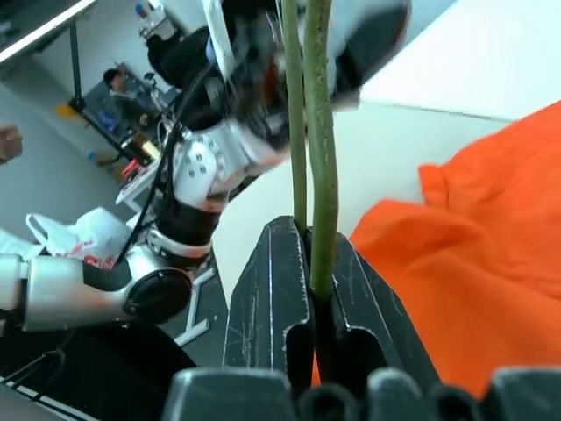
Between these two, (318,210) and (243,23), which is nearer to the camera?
(318,210)

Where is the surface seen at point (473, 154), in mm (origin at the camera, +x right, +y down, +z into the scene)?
(192, -53, 332)

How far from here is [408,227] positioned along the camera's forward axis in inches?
11.21

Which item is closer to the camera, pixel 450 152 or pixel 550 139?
pixel 550 139

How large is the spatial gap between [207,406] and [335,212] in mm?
36

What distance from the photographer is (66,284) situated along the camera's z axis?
0.310 metres

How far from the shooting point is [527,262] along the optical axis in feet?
0.769

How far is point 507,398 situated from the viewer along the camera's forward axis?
42 mm

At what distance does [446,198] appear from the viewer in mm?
323

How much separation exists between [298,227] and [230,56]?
144 mm

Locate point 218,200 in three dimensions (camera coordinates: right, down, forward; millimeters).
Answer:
(-50, -8, 304)

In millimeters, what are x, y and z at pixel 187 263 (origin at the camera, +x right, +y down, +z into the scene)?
(-84, 52, 329)

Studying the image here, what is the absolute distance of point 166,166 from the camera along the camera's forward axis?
0.294 meters

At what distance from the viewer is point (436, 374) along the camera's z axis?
55mm

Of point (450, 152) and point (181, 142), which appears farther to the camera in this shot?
point (450, 152)

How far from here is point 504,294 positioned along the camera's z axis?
220 mm

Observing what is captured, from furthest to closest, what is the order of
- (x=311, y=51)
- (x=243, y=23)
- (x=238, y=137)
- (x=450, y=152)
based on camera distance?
(x=450, y=152) > (x=238, y=137) > (x=243, y=23) > (x=311, y=51)

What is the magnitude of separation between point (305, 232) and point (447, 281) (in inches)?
8.38

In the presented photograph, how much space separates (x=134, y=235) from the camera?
34.0 cm

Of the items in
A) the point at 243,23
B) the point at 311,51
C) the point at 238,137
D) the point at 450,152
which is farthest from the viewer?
the point at 450,152

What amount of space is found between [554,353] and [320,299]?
0.657ft

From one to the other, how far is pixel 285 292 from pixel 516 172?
30.9 centimetres

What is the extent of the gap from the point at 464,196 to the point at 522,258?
8.1cm
